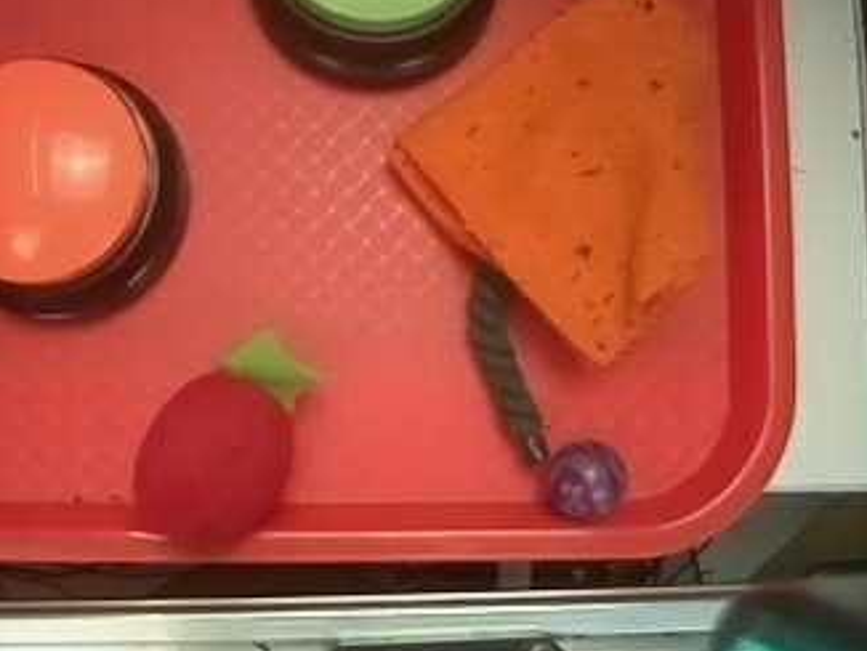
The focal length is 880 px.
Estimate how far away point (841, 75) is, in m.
0.311
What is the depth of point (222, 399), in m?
0.262
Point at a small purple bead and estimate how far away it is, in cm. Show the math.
Pixel: (586, 476)
Edges: (543, 482), (626, 482)
Apparent span = 626 - 543 = 83 px
Real span ~ 2.6 cm
Distance = focal length * real span / apparent span = 880 * 2.6 / 83 = 27.6 cm
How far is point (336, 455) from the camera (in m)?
0.293
